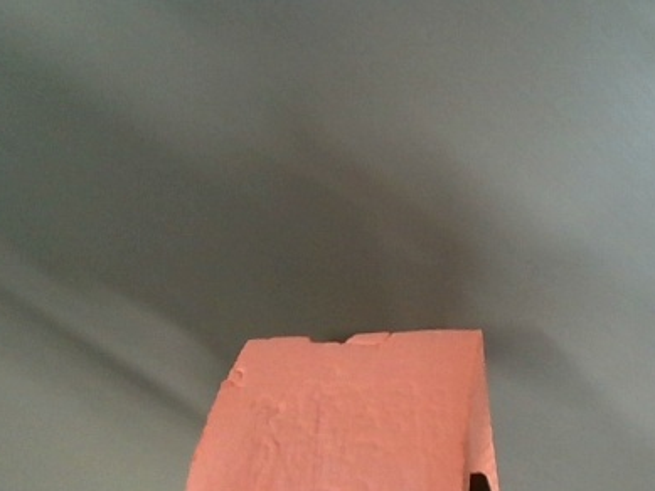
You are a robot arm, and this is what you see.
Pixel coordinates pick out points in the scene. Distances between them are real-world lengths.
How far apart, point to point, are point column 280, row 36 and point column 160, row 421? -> 14.5 cm.
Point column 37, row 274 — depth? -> 23.2 cm.
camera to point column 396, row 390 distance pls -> 14.5 cm.
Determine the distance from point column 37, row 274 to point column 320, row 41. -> 13.0 cm.
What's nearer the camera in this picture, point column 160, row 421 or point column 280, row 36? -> Point column 280, row 36.
